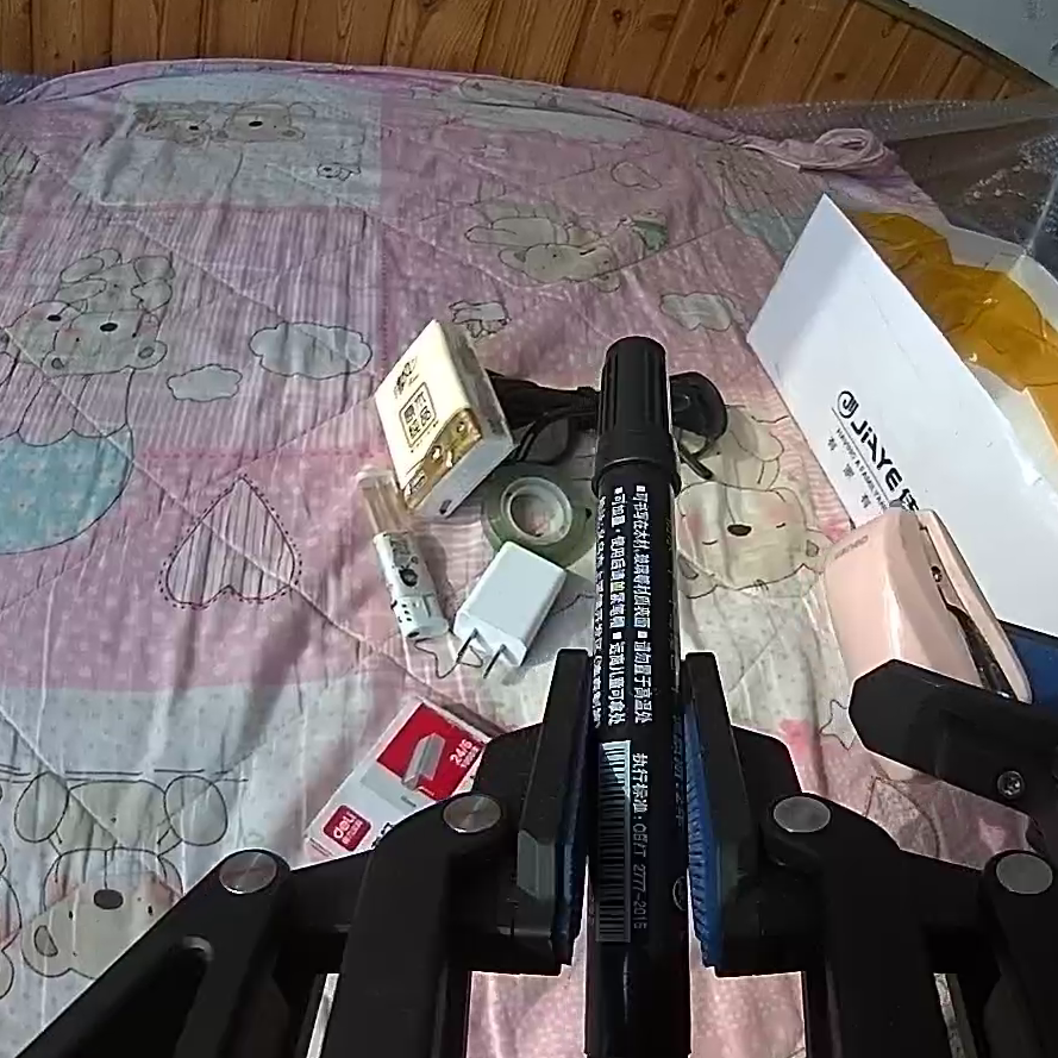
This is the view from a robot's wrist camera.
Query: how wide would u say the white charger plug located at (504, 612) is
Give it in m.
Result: 0.03 m
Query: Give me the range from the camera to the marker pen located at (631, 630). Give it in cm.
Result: 11 cm
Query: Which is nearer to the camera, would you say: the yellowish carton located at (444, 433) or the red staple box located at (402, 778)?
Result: The red staple box
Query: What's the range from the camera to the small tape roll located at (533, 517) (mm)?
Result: 338 mm
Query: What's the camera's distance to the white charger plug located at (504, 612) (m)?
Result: 0.28 m
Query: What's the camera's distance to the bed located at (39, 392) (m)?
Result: 0.28 m
